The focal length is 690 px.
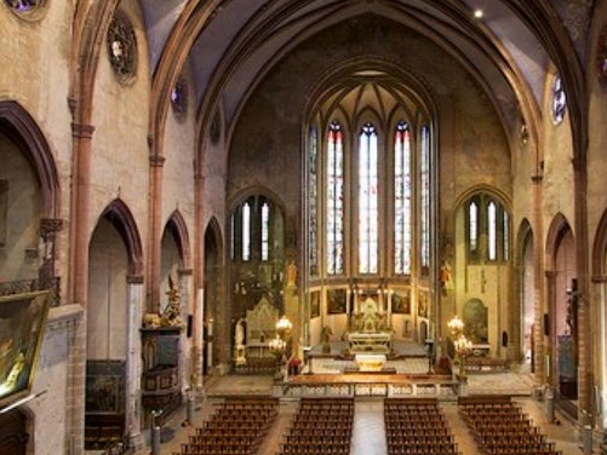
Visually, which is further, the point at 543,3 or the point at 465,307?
the point at 465,307

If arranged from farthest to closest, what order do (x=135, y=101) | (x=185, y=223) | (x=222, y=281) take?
(x=222, y=281) > (x=185, y=223) > (x=135, y=101)

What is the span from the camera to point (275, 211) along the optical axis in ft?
133

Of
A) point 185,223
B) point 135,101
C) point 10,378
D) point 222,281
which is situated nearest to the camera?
point 10,378

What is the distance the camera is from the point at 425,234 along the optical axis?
43.7m

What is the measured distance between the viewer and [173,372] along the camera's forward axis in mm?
27206

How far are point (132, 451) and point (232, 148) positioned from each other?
68.7 feet

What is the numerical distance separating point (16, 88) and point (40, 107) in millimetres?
1254

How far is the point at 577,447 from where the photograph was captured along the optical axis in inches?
959

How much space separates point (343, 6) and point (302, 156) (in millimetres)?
8722

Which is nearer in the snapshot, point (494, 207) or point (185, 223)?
point (185, 223)

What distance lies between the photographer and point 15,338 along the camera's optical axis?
14.7 metres

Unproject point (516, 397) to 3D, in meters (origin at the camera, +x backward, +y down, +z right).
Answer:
(-32.23, 7.90, 9.90)

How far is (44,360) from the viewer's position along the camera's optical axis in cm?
1703

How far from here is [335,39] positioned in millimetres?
39114

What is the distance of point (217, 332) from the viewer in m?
39.2

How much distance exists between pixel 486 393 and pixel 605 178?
1289 centimetres

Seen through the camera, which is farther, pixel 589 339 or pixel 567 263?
pixel 567 263

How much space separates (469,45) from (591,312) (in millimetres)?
16953

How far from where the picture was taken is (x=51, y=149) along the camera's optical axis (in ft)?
56.4

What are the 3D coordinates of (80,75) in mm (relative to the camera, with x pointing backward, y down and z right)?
(-18610, -4120, -6040)

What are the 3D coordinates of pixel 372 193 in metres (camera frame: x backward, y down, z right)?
(-47.59, -2.38, 4.76)

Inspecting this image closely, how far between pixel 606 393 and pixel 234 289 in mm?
21558
